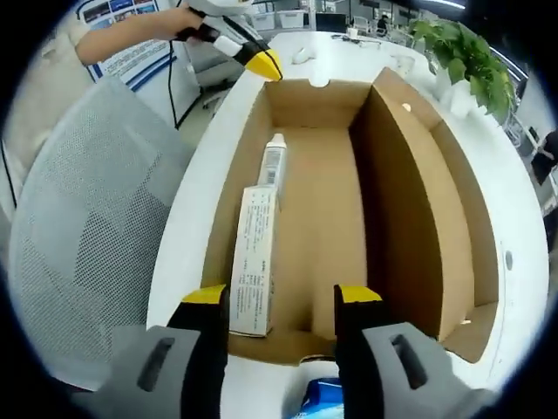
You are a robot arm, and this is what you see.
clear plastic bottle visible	no
shoe box pixel	(349,219)
pixel of the white carton	(254,258)
Distance (the spot at pixel (200,341), the spot at pixel (232,311)) (inches)	2.2
